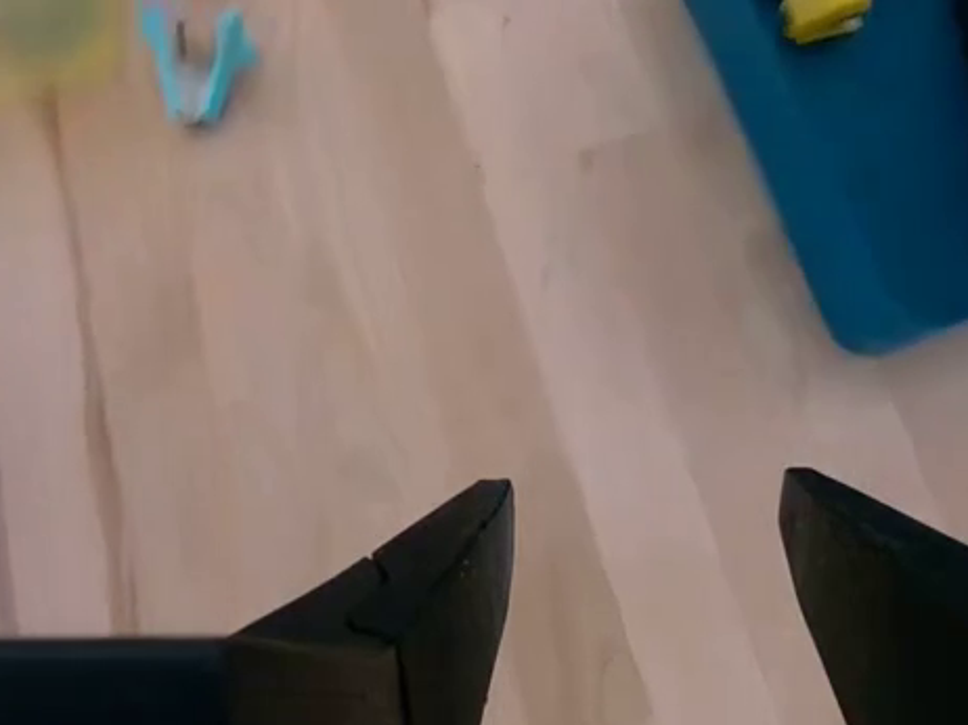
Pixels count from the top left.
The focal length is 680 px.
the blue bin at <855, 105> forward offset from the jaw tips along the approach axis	26.4 centimetres
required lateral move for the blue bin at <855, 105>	Right
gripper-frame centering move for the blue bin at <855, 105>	Right 12.5 centimetres; up 6.5 centimetres
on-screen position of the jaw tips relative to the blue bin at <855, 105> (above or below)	Below
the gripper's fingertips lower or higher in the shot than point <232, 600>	Higher
